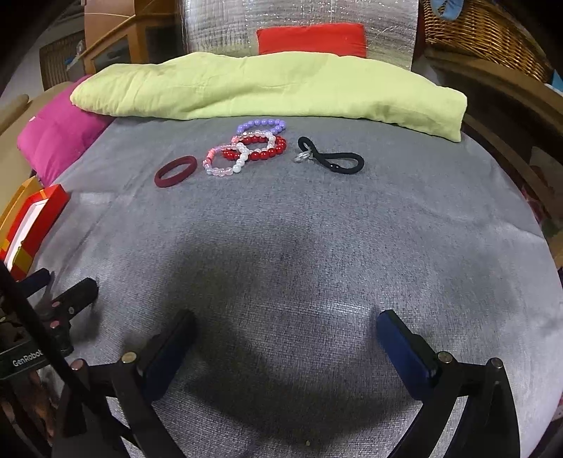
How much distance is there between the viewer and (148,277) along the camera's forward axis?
12.6cm

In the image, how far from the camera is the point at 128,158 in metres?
0.248

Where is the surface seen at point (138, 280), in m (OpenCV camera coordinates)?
(-0.102, 0.022, 0.124)

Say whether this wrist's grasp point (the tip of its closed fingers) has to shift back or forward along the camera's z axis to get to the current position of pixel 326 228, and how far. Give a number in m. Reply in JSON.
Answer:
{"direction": "forward", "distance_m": 0.019}

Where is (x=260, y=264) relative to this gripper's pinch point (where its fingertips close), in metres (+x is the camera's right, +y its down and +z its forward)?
(-0.016, -0.027, 0.002)

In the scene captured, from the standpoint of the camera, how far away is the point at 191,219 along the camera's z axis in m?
0.157

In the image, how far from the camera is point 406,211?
16.1 centimetres

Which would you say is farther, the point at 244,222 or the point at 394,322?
the point at 244,222

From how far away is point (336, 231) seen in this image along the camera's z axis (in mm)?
146

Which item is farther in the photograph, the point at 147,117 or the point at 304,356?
the point at 147,117

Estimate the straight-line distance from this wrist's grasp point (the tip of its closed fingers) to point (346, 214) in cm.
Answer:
8.1

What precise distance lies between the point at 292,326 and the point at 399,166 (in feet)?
0.670

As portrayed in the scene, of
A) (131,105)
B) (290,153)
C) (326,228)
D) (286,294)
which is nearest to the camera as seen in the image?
(286,294)

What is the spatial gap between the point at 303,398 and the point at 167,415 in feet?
0.238

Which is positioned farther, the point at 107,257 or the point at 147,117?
the point at 147,117

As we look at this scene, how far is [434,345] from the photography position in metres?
0.094

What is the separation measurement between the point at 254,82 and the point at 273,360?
14.81 inches

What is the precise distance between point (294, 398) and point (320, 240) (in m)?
0.097

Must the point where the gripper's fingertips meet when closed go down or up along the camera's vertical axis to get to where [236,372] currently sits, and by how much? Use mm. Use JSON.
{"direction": "down", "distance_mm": 25}

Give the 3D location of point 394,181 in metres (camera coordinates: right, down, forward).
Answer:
(0.108, -0.065, 0.186)

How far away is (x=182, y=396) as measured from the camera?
0.270 ft

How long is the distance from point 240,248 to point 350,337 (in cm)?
8.6

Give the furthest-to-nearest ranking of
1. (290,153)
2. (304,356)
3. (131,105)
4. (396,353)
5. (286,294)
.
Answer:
(131,105) > (290,153) > (286,294) > (304,356) > (396,353)

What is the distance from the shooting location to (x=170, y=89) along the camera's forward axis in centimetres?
26.7

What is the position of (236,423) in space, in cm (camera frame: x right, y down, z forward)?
(-2.3, 8.3, 7.6)

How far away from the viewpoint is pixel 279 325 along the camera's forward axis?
10.8cm

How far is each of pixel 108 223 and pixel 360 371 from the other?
0.798 feet
